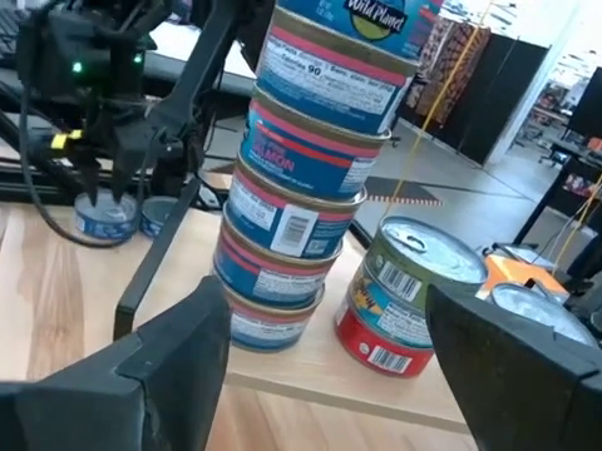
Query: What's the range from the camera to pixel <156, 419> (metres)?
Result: roughly 0.06 m
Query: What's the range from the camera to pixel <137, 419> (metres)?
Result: roughly 0.06 m
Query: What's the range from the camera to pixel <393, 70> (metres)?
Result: roughly 0.21 m
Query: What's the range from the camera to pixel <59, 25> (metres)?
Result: roughly 0.37 m
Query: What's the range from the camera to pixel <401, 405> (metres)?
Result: roughly 0.29 m
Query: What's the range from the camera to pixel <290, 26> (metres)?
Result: roughly 0.21 m
